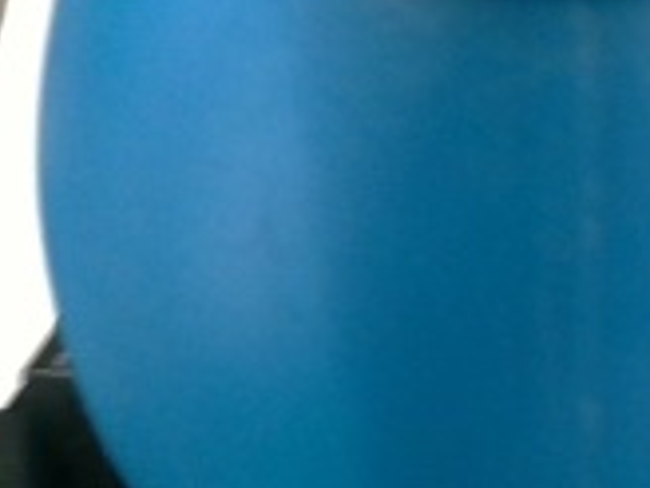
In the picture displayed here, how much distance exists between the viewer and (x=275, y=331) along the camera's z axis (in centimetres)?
5.5

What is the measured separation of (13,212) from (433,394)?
20.9cm

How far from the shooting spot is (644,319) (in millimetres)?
52

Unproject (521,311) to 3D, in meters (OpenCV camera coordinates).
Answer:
(0.012, 0.004, 0.052)

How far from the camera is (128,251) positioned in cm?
6.0

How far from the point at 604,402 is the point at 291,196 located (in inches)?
0.93

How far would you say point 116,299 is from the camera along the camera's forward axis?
0.062 meters

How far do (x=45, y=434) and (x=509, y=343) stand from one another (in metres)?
0.049

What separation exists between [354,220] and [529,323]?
1.2 centimetres

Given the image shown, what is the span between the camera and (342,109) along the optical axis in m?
0.049

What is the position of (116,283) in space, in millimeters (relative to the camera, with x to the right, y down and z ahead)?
(-15, 3, 62)

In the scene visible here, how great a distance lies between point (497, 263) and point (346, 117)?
0.012m

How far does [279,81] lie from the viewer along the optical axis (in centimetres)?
5.1

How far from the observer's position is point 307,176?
5.1 cm

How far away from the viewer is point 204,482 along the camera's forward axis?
0.207ft

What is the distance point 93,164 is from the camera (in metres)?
0.061

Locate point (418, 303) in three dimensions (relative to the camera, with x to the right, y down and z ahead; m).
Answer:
(0.006, 0.004, 0.052)
